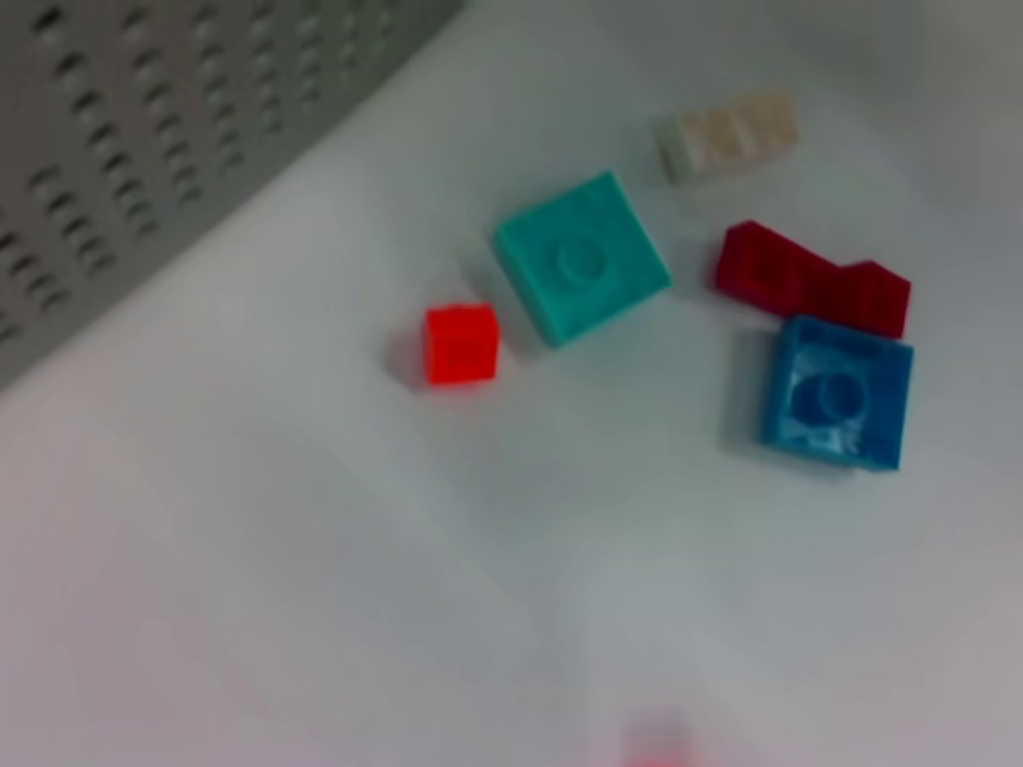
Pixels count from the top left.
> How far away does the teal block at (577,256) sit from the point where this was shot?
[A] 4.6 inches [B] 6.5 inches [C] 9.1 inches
C
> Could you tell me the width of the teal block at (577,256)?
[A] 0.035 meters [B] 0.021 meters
A
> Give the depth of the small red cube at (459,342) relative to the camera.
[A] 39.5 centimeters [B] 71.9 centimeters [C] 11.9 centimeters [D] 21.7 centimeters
D
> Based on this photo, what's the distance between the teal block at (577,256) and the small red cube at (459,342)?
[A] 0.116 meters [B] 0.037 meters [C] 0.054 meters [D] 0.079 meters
B
